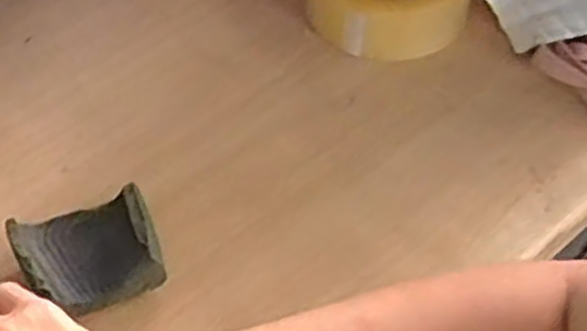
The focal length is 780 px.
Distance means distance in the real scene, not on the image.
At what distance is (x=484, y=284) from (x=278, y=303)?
179 mm

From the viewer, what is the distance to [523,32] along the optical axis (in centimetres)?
66.1

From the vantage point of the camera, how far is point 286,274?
0.54 m

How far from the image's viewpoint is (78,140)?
598 mm

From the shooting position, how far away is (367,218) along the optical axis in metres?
0.57

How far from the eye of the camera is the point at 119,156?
58.6cm

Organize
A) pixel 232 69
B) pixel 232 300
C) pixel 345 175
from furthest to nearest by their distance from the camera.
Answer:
1. pixel 232 69
2. pixel 345 175
3. pixel 232 300

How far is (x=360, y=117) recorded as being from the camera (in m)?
0.61

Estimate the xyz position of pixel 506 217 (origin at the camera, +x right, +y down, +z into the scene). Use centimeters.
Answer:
(14.7, 3.6, 56.1)

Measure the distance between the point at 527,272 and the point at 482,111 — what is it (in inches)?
9.88

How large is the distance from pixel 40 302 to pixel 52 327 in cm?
1.4

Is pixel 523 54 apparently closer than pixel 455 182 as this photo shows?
No

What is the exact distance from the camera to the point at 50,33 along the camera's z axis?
0.66m

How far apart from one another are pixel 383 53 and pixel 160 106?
0.607 feet

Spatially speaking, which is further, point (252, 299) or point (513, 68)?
point (513, 68)

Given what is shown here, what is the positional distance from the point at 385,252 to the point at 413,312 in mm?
194

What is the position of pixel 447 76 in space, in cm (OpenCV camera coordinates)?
(12.2, -7.1, 63.8)

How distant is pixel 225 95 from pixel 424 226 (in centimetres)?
18.8

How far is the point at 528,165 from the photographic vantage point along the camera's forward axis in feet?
1.95

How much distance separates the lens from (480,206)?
574 millimetres

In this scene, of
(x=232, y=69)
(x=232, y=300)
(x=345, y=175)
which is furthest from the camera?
(x=232, y=69)

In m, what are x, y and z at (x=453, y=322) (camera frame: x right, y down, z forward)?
(0.071, 0.070, 0.358)

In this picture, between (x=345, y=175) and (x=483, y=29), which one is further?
(x=483, y=29)
